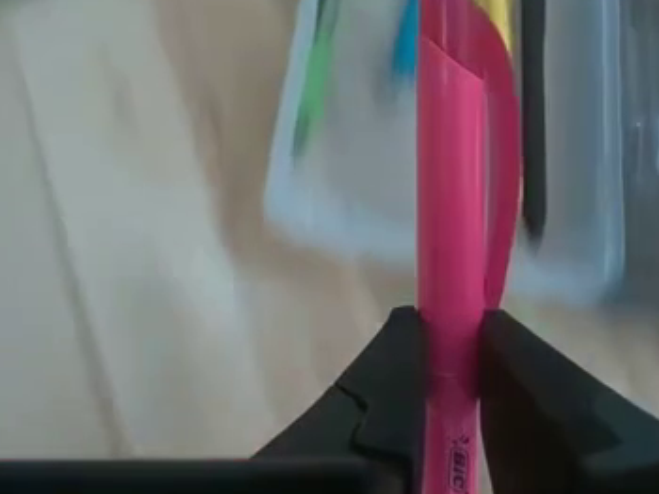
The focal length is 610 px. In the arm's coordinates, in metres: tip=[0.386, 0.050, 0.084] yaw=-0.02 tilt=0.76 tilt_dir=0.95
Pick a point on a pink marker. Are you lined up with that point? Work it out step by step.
Pink marker: at (450, 168)
Going straight down, the gripper lands at: (270, 352)
Gap right in the picture: about -0.009 m (measured parallel to the ground, though from here the point appears right of the landing spot)
Gap up in the picture: about 0.024 m
Picture right, in the arm's axes = (cos(yaw), sin(yaw)) = (cos(-0.02), sin(-0.02)) = (1.000, -0.020)
Picture up, in the arm's axes = (-sin(yaw), cos(yaw)) = (0.020, 1.000)
Move = gap right * picture right + gap up * picture up = -0.009 * (1.000, -0.020) + 0.024 * (0.020, 1.000) = (-0.009, 0.024) m
Target = tip + move = (0.386, 0.050) + (-0.009, 0.024) = (0.377, 0.074) m
Length of the move = sqrt((-0.009)^2 + 0.024^2) = 0.026 m
Lined up (within 0.02 m)? 0.026 >= 0.02, so no
